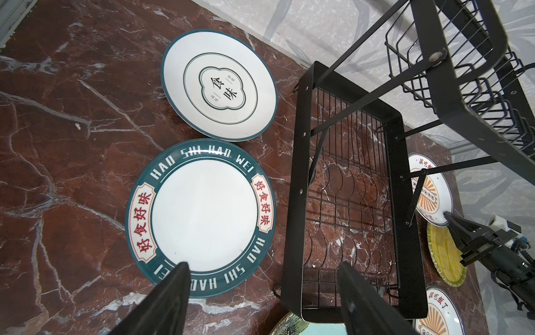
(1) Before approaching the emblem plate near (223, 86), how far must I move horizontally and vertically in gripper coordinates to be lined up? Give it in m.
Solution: left: 0.077 meters / up: 0.056 meters
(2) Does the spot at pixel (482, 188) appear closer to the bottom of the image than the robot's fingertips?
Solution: no
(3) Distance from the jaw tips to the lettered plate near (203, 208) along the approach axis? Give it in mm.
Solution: 155 millimeters
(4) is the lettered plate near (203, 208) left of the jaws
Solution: yes
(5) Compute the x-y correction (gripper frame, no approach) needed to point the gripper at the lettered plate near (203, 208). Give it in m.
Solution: left: 0.091 meters / down: 0.086 meters
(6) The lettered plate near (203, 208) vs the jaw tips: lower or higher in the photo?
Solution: higher
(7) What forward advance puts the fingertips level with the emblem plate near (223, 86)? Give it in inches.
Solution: 11.9 inches
